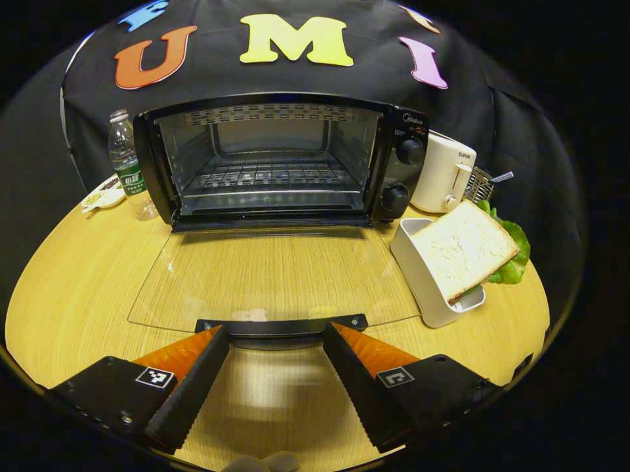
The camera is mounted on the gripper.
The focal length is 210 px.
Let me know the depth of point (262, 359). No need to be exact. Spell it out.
one hundred forty-four millimetres
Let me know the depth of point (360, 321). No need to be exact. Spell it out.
one hundred fifty-nine millimetres
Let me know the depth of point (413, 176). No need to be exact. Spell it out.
two hundred twenty-seven millimetres
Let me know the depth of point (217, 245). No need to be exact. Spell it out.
two hundred forty millimetres
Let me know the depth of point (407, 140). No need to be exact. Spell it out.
one hundred ninety-two millimetres
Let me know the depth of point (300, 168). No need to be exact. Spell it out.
three hundred forty-seven millimetres
